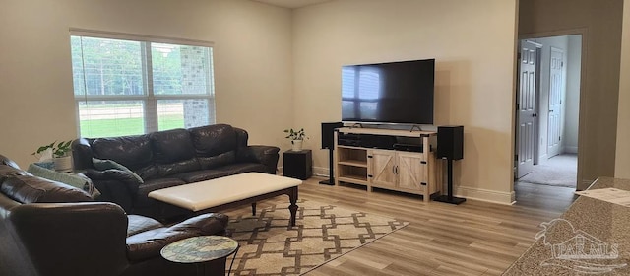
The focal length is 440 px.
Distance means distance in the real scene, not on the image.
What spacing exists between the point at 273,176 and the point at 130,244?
2.32 metres

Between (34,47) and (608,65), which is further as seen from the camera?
(608,65)

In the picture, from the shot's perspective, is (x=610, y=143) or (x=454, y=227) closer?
(x=454, y=227)

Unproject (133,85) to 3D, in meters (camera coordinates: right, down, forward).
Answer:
(-2.21, -0.64, 5.34)

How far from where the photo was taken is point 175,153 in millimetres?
5195

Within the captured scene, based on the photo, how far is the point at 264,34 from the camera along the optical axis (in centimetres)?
679

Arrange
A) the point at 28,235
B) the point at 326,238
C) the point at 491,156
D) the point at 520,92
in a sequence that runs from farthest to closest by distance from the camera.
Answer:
the point at 520,92 → the point at 491,156 → the point at 326,238 → the point at 28,235

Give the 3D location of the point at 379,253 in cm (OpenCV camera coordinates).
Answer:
(53, 96, 362)

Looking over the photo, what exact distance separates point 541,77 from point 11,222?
826 cm

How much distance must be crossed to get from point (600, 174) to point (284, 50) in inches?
190

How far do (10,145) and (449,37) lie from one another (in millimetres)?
5022

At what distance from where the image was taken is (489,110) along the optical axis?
5.20 metres

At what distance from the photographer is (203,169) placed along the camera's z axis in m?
5.34

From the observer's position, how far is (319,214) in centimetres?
480

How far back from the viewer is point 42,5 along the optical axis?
14.9 feet

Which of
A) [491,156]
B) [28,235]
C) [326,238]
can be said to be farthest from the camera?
[491,156]

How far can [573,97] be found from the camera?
365 inches

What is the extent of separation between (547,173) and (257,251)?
211 inches

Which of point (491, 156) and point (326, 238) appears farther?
point (491, 156)

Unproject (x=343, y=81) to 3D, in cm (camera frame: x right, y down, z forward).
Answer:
(40, -81, 630)

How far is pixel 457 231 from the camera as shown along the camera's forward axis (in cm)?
418

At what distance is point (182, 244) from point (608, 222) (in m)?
1.94

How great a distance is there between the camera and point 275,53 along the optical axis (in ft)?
22.9
